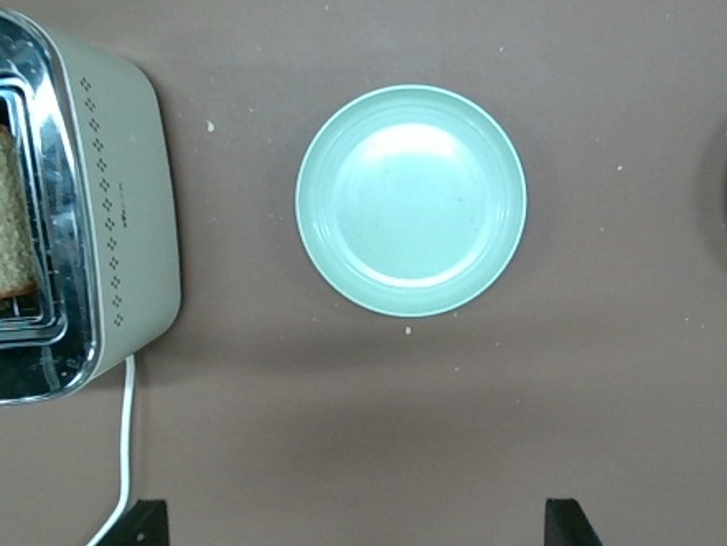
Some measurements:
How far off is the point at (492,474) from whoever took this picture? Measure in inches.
23.9 inches
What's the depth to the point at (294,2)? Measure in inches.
21.8 inches
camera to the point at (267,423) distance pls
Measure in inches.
24.0 inches
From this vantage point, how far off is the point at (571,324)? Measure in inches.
22.9 inches
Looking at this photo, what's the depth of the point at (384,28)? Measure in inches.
21.8 inches
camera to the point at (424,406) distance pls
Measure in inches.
23.6 inches
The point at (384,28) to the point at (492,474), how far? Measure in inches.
16.6 inches
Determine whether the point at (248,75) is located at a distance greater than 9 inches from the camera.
yep
